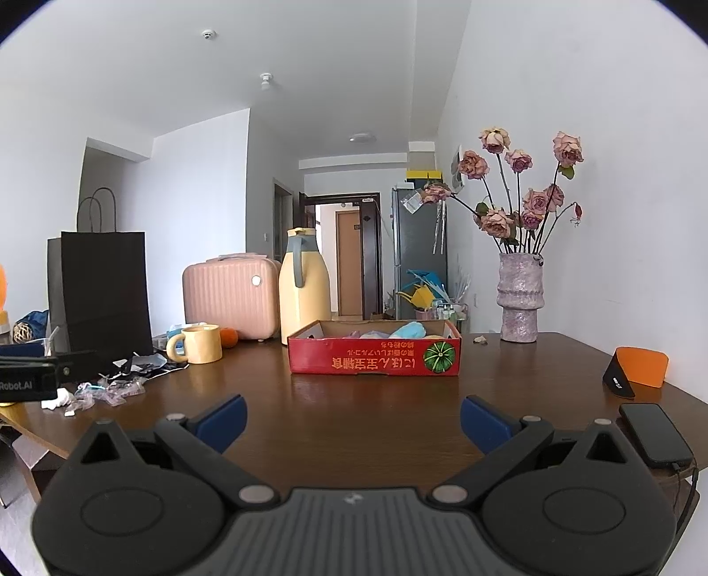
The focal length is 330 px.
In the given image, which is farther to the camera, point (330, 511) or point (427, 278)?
point (427, 278)

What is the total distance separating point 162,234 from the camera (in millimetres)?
3138

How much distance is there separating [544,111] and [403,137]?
3.425m

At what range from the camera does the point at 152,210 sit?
3.119 metres

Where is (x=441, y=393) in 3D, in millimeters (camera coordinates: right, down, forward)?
(141, 120, 507)

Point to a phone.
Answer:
(655, 433)

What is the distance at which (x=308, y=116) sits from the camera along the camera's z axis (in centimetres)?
320.1

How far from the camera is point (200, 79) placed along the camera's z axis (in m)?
2.108

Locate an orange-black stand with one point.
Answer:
[637, 370]

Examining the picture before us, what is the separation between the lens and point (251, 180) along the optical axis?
310.5 cm

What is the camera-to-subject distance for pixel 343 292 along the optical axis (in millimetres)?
5544

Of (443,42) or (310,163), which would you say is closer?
(443,42)

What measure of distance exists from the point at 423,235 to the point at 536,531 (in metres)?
3.478

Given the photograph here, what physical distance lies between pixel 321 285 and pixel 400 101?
298.1 centimetres

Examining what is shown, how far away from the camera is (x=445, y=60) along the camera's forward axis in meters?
1.925

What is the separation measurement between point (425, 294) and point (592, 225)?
2.323 metres

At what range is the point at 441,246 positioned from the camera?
3.318 m

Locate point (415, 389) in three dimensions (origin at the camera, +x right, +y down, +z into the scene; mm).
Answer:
(102, 117, 534)

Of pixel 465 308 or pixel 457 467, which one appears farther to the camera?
pixel 465 308
